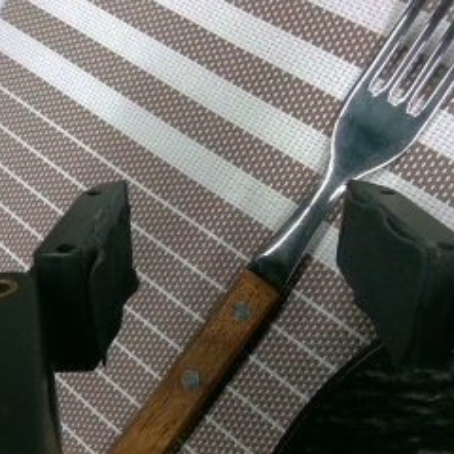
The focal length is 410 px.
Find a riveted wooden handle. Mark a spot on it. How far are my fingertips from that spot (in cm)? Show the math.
Where the fingertips would meet: at (244, 234), depth ≈ 11.2 cm
Riveted wooden handle: at (171, 407), depth ≈ 12.8 cm
Forward = object depth − fingertip depth = 12.8 − 11.2 = 1.6 cm
Right of the fingertips ≈ -2.2 cm
Down from the fingertips ≈ 5.5 cm
Straight-line distance = √(forward² + right² + down²) = √(1.6² + (-2.2)² + 5.5²) = 6.1 cm
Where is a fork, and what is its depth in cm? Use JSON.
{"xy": [386, 108], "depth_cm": 12.3}
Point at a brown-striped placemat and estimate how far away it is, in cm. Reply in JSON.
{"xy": [171, 95], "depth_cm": 14.3}
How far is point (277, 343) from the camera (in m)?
0.129
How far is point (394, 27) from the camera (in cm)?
12.3
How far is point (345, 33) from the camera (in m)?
0.128
